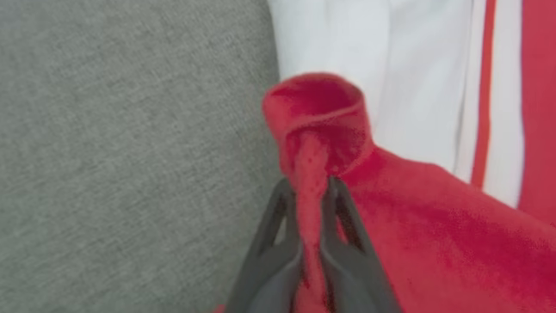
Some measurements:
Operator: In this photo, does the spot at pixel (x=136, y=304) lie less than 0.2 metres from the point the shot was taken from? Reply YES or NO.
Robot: YES.
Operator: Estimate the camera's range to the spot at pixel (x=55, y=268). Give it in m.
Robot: 0.108
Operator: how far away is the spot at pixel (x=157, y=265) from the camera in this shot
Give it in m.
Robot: 0.107
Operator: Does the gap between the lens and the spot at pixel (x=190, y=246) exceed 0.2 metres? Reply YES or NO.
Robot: NO.
